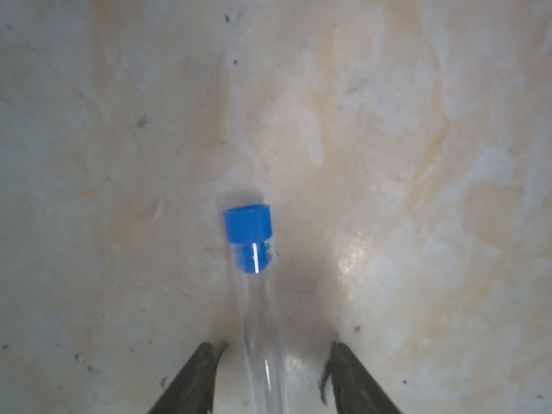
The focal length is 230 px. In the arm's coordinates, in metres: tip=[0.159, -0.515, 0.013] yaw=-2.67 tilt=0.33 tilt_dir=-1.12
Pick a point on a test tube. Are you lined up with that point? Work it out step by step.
Test tube: at (258, 322)
Going straight down, the gripper lands at: (266, 350)
Gap right in the image ≈ -0.003 m
Gap up in the image ≈ 0.013 m
Image right, in the arm's axes = (cos(yaw), sin(yaw)) = (cos(-2.67), sin(-2.67)) = (-0.891, -0.454)
Image up, in the arm's axes = (-sin(yaw), cos(yaw)) = (0.454, -0.891)
Move = gap right * image right + gap up * image up = -0.003 * (-0.891, -0.454) + 0.013 * (0.454, -0.891) = (0.009, -0.010) m
Target = tip + move = (0.159, -0.515) + (0.009, -0.010) = (0.168, -0.525) m
Distance to move = sqrt(0.009^2 + (-0.010)^2) = 0.013 m
Lined up (within 0.02 m)? 0.013 < 0.02, so yes
